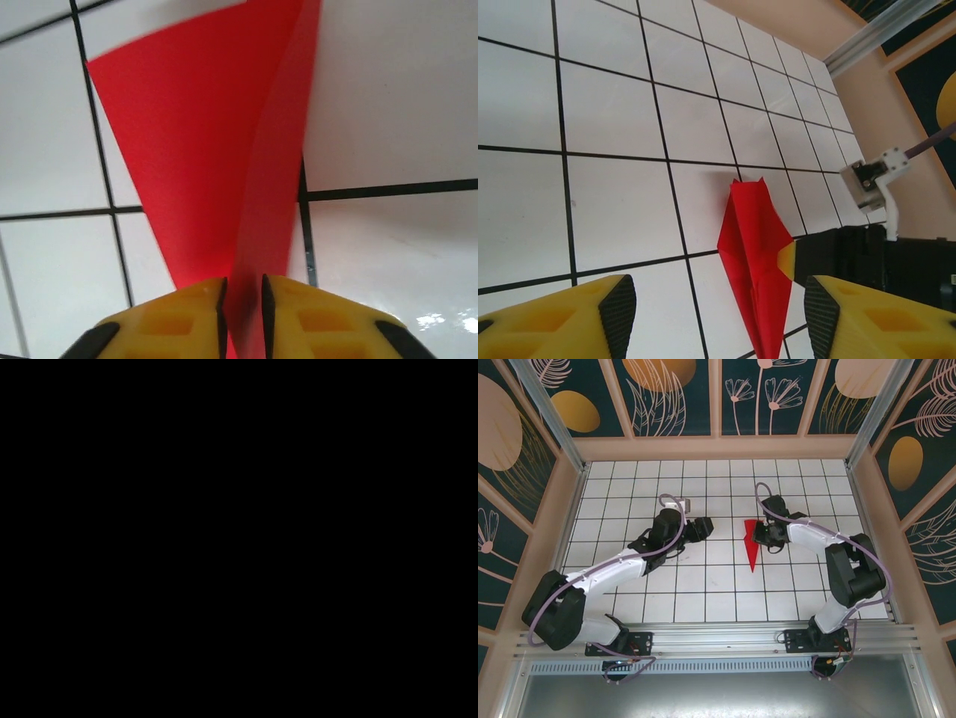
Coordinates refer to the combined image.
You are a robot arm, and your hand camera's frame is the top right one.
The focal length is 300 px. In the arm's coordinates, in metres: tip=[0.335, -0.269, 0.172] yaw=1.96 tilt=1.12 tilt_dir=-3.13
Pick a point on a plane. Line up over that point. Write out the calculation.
Plane: pixel (758, 255)
Where the gripper would land: (575, 322)
Error right in the picture ≈ 0.164 m
Error up in the picture ≈ 0.074 m
Picture right, in the arm's axes = (cos(yaw), sin(yaw)) = (cos(1.96), sin(1.96)) = (-0.379, 0.925)
Picture up, in the arm's axes = (-sin(yaw), cos(yaw)) = (-0.925, -0.379)
Move = error right × picture right + error up × picture up = 0.164 × (-0.379, 0.925) + 0.074 × (-0.925, -0.379) = (-0.131, 0.124) m
Goal = tip + move = (0.335, -0.269) + (-0.131, 0.124) = (0.204, -0.145) m
Length of the move = √((-0.131)² + 0.124²) = 0.180 m
Already lined up (within 0.02 m)? 0.180 ≥ 0.02, so no
